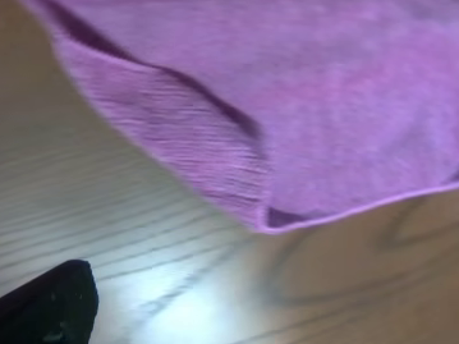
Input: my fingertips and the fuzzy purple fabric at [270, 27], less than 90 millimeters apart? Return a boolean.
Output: false
